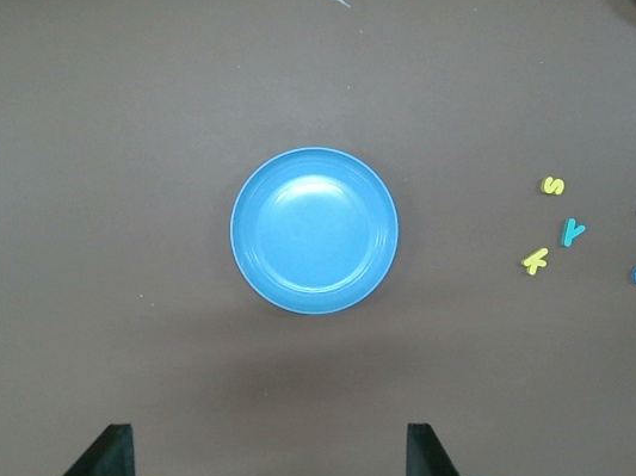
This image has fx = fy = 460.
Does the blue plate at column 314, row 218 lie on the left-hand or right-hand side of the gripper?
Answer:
Right, no doubt.
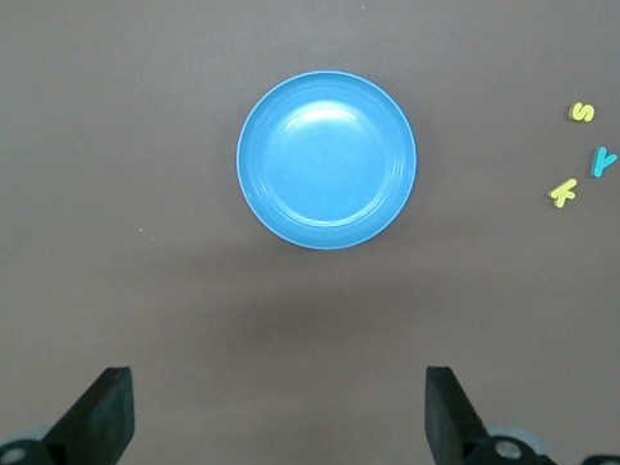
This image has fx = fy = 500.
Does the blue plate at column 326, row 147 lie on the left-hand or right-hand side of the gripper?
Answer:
Right, no doubt.
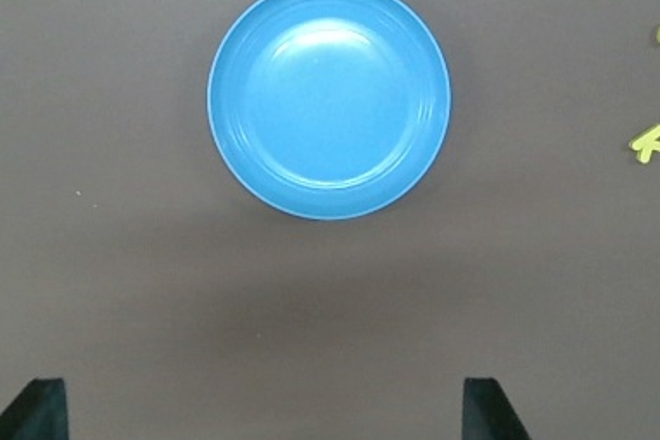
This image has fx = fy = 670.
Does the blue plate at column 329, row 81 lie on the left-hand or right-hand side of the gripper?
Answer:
Right, no doubt.
